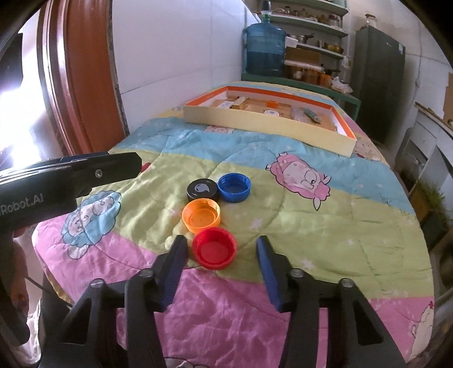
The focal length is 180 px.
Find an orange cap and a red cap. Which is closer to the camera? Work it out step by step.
Orange cap: pixel (202, 212), depth ~ 14.7 cm
Red cap: pixel (214, 245), depth ~ 12.5 cm
Comparison: 12.5 < 14.7
Closer to the camera: red cap
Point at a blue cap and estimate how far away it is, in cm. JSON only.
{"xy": [235, 185], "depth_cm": 17.2}
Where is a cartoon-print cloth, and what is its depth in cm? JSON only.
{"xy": [340, 216], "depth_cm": 14.4}
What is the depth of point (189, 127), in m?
0.285
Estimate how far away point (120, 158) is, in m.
0.101
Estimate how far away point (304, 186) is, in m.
0.175
